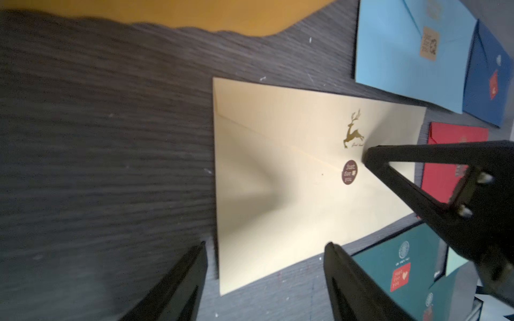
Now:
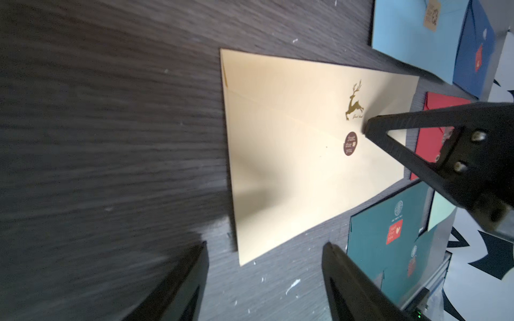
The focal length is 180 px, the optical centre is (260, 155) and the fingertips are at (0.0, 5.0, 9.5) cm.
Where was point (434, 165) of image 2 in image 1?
[440, 206]
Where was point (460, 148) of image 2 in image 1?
[467, 190]
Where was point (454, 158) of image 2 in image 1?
[461, 200]
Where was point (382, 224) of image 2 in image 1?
[385, 267]
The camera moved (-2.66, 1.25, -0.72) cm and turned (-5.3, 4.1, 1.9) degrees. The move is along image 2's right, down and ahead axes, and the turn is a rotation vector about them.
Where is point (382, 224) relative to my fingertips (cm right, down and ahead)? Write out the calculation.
In image 1: (385, 267)
Lens distortion: small
With the camera's turn undone = (385, 267) rotated by (5.3, -4.1, -1.9) degrees = (364, 237)
Shift in x = 364 - 382 = -18 px
Pixels from centre = 364 - 260 = 104 px
Depth = (focal length * move right - pixels from centre * move ahead) / shift = (180 * (-2.66) - 104 * (-0.72)) / (-18) = (-478.8 - (-74.88)) / (-18) = -403.92 / (-18) = 22.4 cm
Right of the camera ≈ 15.2 cm
Down from the camera ≈ 8.0 cm
Offset = (right, down, depth) - fingertips = (15.2, 8.0, 22.4) - (0.0, 5.0, 9.5) = (15.2, 3.0, 12.9) cm
Between the fingers? no
